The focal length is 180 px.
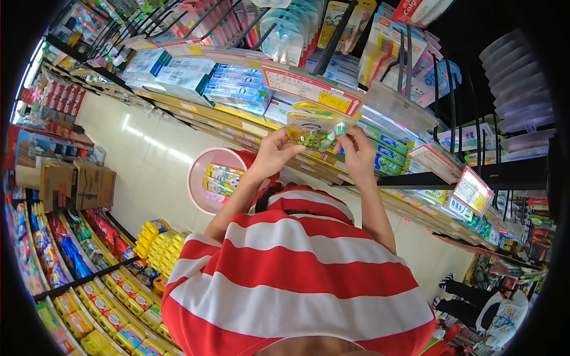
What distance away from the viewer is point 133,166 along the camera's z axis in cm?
149.9

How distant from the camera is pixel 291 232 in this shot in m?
0.25

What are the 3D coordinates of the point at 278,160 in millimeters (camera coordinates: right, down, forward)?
(-10, -36, 349)

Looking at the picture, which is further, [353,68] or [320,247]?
[353,68]

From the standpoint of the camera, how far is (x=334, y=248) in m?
0.25

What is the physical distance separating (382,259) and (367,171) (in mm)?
150

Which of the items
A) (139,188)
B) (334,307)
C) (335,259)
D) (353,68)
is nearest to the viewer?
(334,307)

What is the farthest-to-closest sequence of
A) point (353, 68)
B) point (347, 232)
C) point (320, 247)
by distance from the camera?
point (353, 68) > point (347, 232) > point (320, 247)

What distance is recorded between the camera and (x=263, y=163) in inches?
13.88

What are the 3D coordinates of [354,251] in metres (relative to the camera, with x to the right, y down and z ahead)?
(0.105, 0.108, 0.243)

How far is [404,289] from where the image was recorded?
170 millimetres

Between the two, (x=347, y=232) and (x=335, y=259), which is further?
(x=347, y=232)

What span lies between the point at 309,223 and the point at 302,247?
0.09 metres

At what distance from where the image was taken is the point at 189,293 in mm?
148

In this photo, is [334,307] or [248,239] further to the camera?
[248,239]

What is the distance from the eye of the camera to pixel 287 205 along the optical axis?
40.6cm

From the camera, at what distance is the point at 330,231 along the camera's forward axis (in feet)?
0.95

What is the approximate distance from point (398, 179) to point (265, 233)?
17.45 inches

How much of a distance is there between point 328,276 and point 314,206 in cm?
22.0

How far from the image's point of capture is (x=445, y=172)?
0.505 feet

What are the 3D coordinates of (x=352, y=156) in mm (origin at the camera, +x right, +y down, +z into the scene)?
(117, -38, 295)

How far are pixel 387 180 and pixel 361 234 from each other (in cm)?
30.2

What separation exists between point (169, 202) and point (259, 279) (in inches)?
78.71
